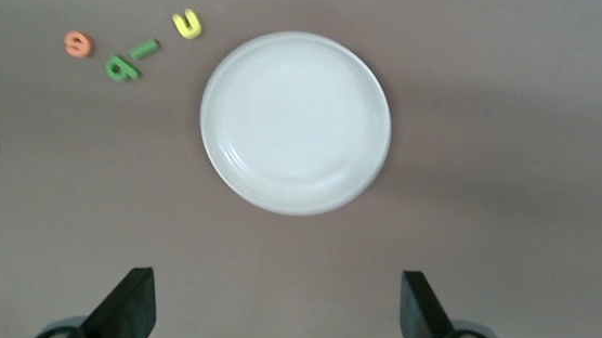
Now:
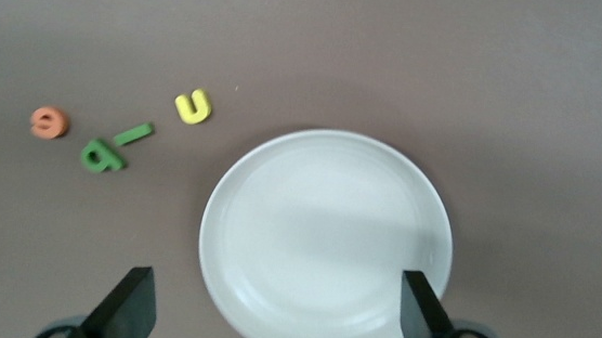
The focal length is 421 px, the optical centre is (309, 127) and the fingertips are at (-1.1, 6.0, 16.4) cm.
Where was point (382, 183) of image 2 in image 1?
[337, 77]
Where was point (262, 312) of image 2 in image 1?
[251, 179]
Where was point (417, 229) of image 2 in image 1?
[365, 113]
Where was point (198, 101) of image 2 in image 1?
[191, 20]
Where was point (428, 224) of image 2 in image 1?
[372, 107]
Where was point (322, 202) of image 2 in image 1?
[291, 93]
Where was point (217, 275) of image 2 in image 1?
[215, 152]
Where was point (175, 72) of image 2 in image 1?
out of view
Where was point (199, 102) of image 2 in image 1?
[193, 21]
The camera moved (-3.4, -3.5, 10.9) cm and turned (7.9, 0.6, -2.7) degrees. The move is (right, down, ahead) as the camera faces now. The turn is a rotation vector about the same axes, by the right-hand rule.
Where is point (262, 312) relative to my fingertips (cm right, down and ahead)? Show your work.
In image 1: (251, 179)
Lens distortion: small
Corrected for the turn = (251, 179) rotated by (-7.9, -0.6, 2.7) degrees = (241, 236)
Parallax in y = 236 - 312 = -76 px
Pixels from centre = 236 - 127 = 109 px
Depth = (focal length · move down - pixels from centre · move ahead) / parallax = (421 · (-3.5) - 109 · 10.9) / (-76) = (-1473.5 - 1188.1) / (-76) = -2661.6 / (-76) = 35.0 cm
Right of the camera = (x - centre x) · depth / focal length = (262 - 309) · 35.0 / 421 = -3.9 cm
Down from the camera = (y - centre y) · depth / focal length = (312 - 127) · 35.0 / 421 = 15.4 cm
From the fingertips = (right, down, depth) - fingertips = (-3.9, 15.4, 35.0) - (-1.1, 6.0, 16.4) = (-2.8, 9.4, 18.6) cm
Between the fingers? no
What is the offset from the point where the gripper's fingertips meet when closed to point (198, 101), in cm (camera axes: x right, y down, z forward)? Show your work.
In image 1: (191, 20)
Lens distortion: small
Corrected for the turn = (191, 20) rotated by (-7.9, -0.6, 2.7) degrees = (193, 74)
Parallax in y = 74 - 101 = -27 px
Pixels from centre = 74 - 127 = -53 px
Depth = (focal length · move down - pixels from centre · move ahead) / parallax = (421 · (-3.5) - (-53) · 10.9) / (-27) = (-1473.5 - (-577.7)) / (-27) = -895.8 / (-27) = 33.2 cm
Right of the camera = (x - centre x) · depth / focal length = (198 - 309) · 33.2 / 421 = -8.8 cm
Down from the camera = (y - centre y) · depth / focal length = (101 - 127) · 33.2 / 421 = -2.1 cm
From the fingertips = (right, down, depth) - fingertips = (-8.8, -2.1, 33.2) - (-1.1, 6.0, 16.4) = (-7.7, -8.1, 16.8) cm
Between the fingers? no
